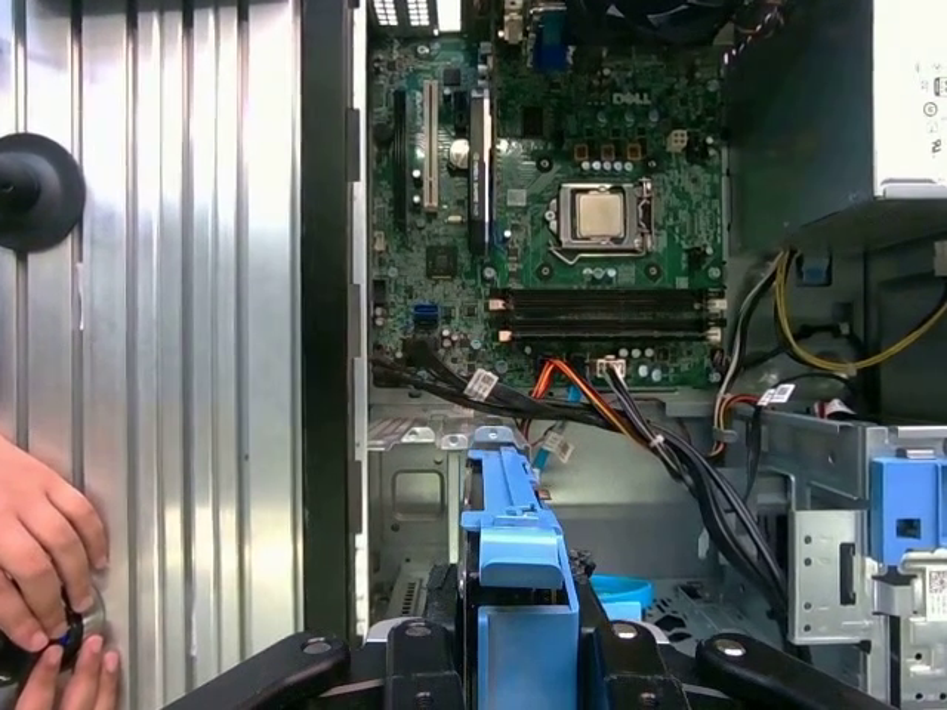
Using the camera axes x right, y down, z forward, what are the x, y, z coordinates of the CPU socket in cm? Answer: (8.9, -10.1, 40.1)
